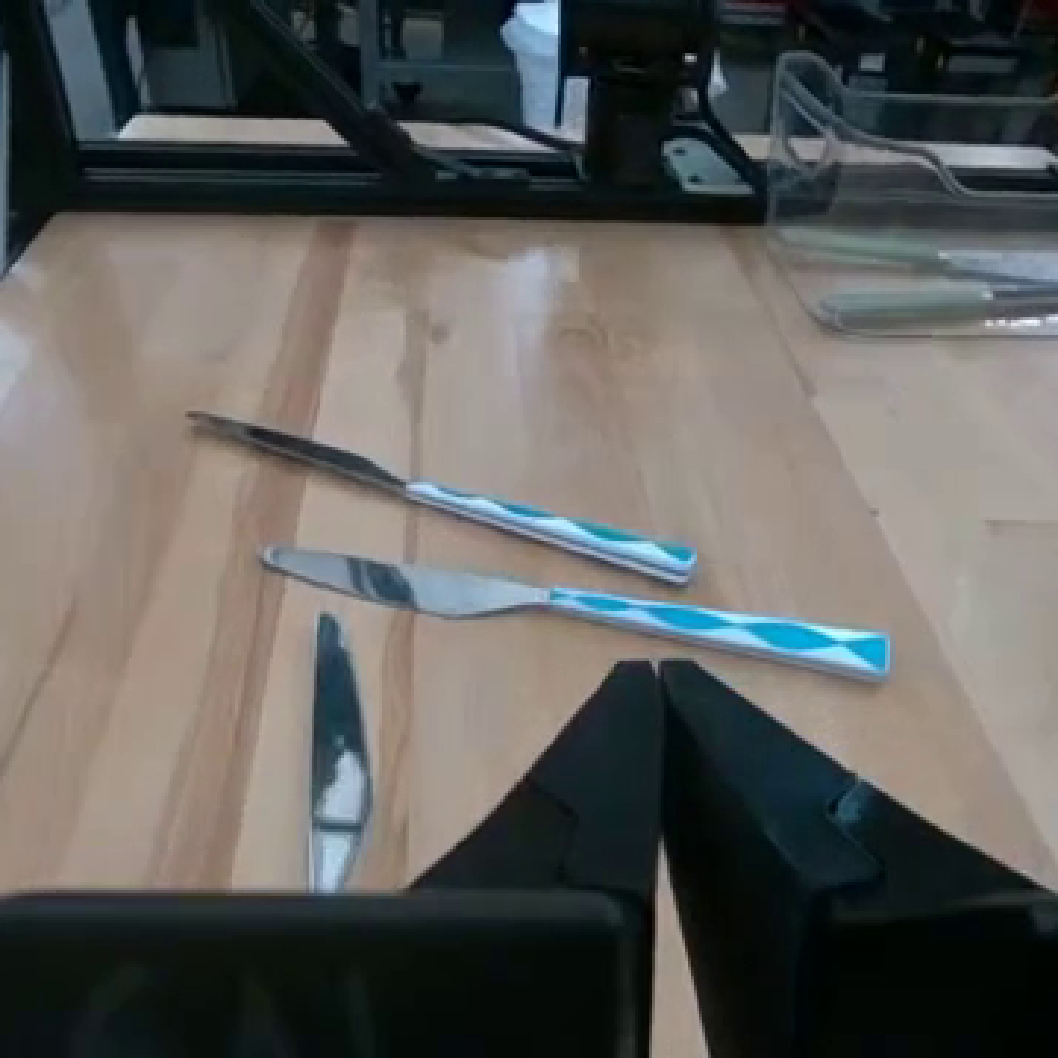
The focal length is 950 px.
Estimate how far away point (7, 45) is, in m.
0.52
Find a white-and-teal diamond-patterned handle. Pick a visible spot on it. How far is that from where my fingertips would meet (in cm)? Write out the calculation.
Where the fingertips would meet: pixel (653, 694), depth ≈ 10.9 cm
White-and-teal diamond-patterned handle: pixel (662, 559), depth ≈ 35.4 cm
Ahead = object depth − fingertip depth = 35.4 − 10.9 = 24.5 cm
Right of the fingertips ≈ 2.7 cm
Down from the fingertips ≈ -0.8 cm
Straight-line distance = √(ahead² + right² + down²) = √(24.5² + 2.7² + (-0.8)²) = 24.7 cm
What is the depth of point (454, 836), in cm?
27.1
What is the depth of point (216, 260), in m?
0.54
